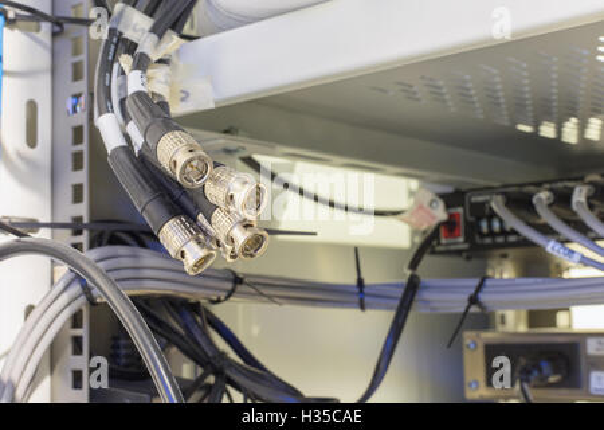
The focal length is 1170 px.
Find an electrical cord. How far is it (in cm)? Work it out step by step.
Position in the image: (399, 316)
Edge pixels: (364, 402), (432, 227)
Apparent size = sqrt((432 - 364)^2 + (402 - 227)^2) = 188 px
Actual size: about 20.9 cm
Distance from the camera = focal length * actual size / apparent size = 1170 * 20.9 / 188 = 130.1 cm
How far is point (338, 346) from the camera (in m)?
1.462
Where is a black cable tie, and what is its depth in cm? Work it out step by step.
Position in the image: (470, 304)
Edge pixels: (447, 348), (487, 277)
Apparent size = sqrt((487 - 447)^2 + (348 - 277)^2) = 81 px
Actual size: about 9.0 cm
Distance from the camera = focal length * actual size / apparent size = 1170 * 9.0 / 81 = 130.0 cm
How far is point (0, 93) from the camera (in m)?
1.108
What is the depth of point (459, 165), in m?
1.478
